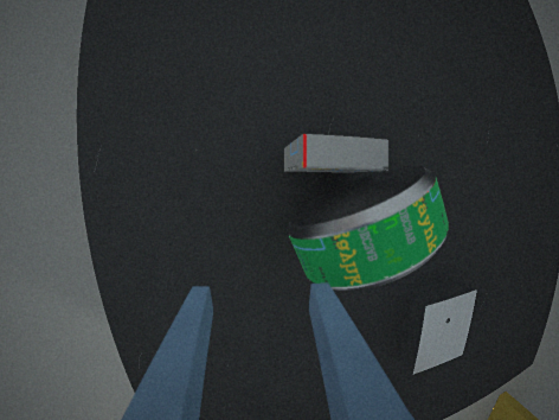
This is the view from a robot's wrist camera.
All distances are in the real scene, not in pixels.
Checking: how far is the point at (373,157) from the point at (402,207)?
About 0.032 m.

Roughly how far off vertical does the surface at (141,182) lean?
About 90°.

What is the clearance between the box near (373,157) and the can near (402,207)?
About 0.007 m.

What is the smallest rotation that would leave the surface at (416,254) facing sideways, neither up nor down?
About 90°.

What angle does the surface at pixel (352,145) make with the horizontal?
About 0°.

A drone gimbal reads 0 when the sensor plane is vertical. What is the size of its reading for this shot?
About 80°.

